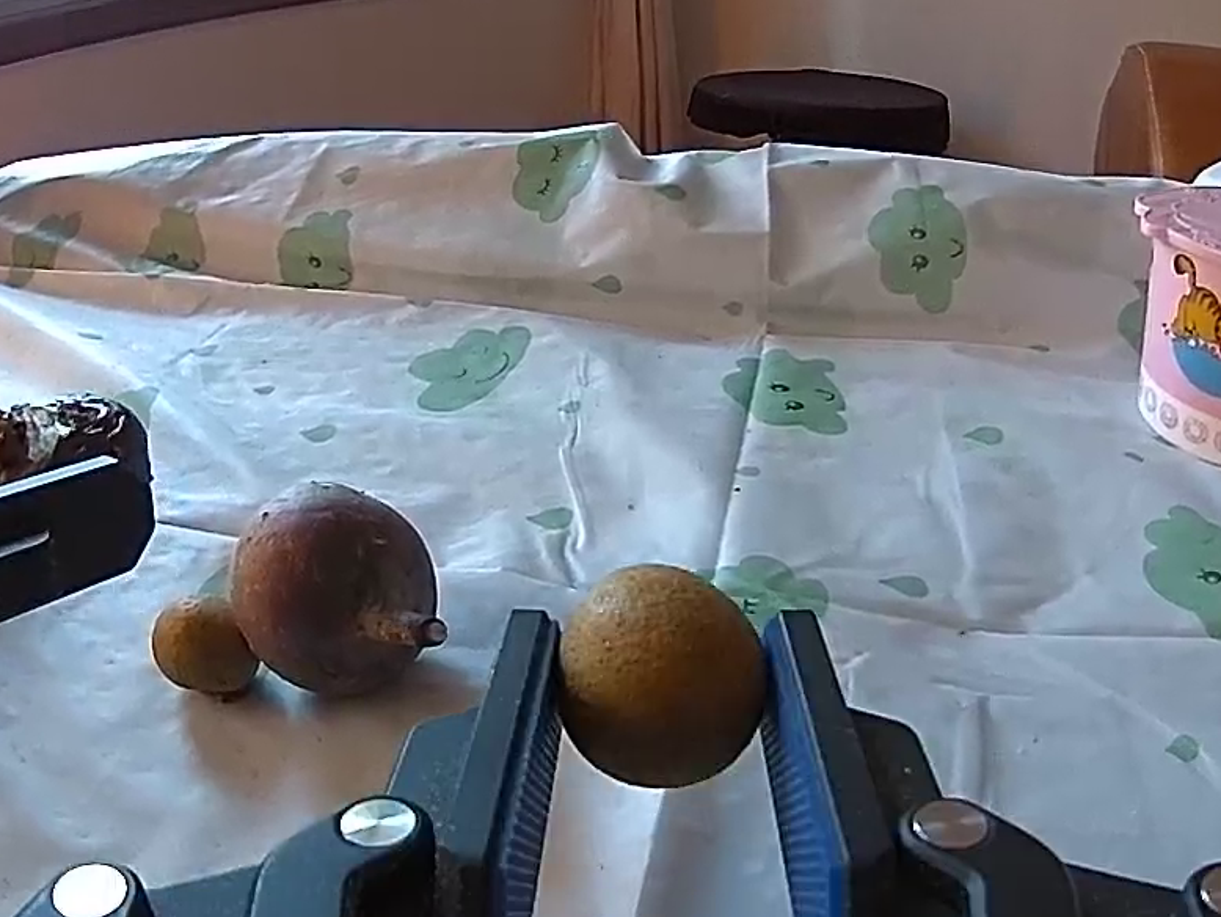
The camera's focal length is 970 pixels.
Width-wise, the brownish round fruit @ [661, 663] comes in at 2 cm.
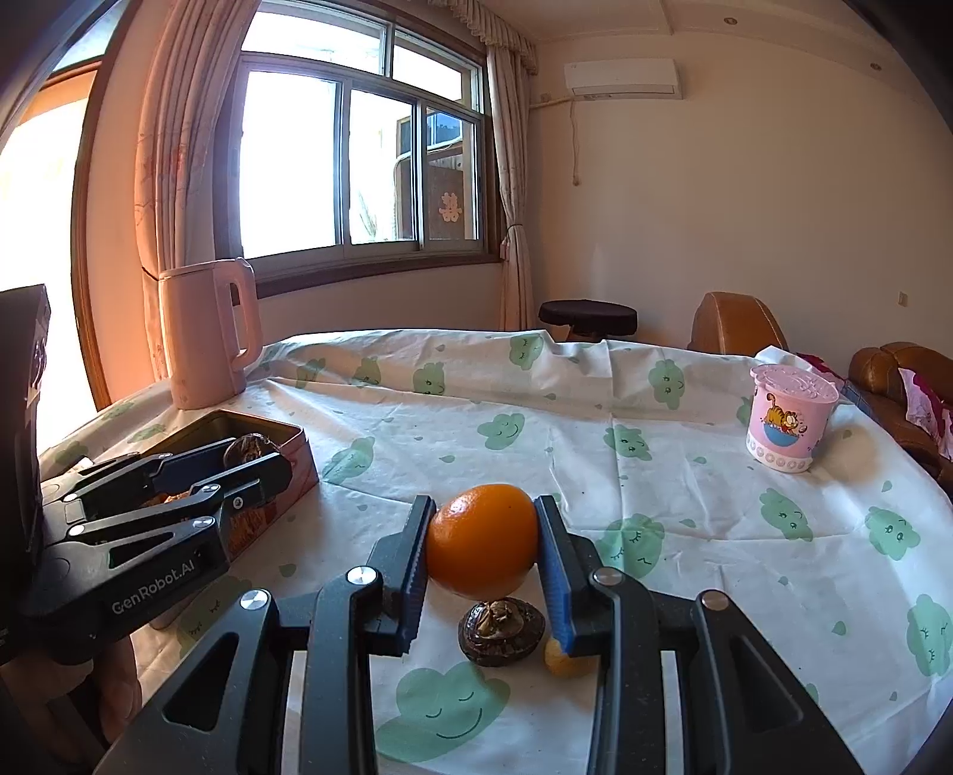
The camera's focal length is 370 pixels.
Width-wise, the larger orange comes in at 3 cm.
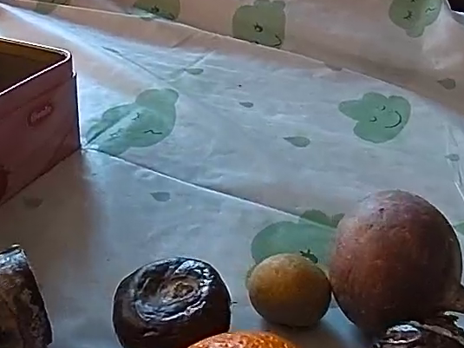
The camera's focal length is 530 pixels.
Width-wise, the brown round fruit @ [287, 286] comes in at 3 cm.
